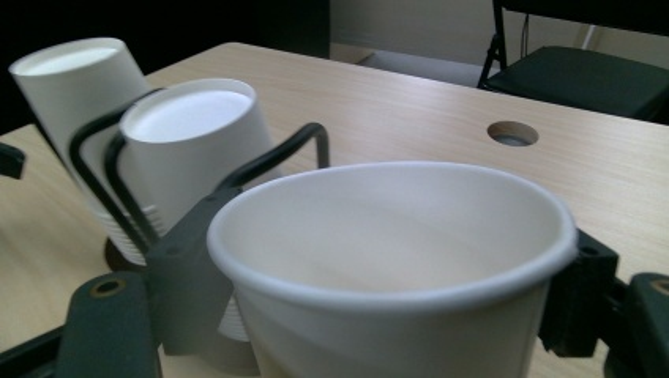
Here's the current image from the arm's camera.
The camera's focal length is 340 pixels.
I want to know how far the cup at (395, 237) is from the camera. (Unit: m) Format: JSON
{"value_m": 0.091}
I want to know how far the spot at pixel (127, 192) is from the camera. (Unit: m) Format: JSON
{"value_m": 0.164}
I want to know how far the spot at pixel (641, 21) is from the camera. (Unit: m) Format: JSON
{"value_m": 0.698}
I want to know how far the spot at pixel (16, 115) is from the camera. (Unit: m) Format: JSON
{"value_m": 0.762}
I want to know how far the spot at pixel (627, 163) is from the camera. (Unit: m) Format: JSON
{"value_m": 0.307}
